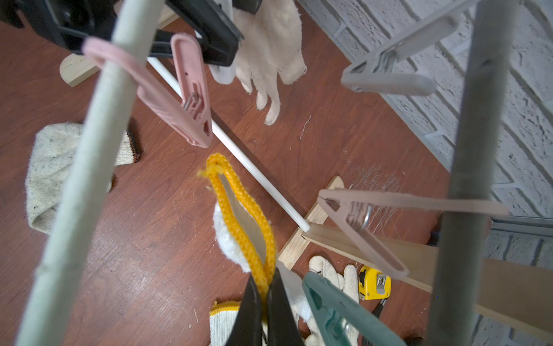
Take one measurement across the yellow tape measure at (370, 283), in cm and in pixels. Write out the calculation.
Real span ~ 5.9 cm
Endpoints: (358, 283), (390, 283)
Apparent span = 390 - 358 = 32 px
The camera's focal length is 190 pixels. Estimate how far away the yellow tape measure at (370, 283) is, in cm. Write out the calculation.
Depth = focal length * real span / apparent span = 190 * 5.9 / 32 = 35.0 cm
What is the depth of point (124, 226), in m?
0.29
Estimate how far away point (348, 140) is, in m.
0.40
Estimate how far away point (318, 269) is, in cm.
35.1
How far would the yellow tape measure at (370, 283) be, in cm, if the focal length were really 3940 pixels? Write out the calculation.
Depth = focal length * real span / apparent span = 3940 * 5.9 / 32 = 726.4 cm
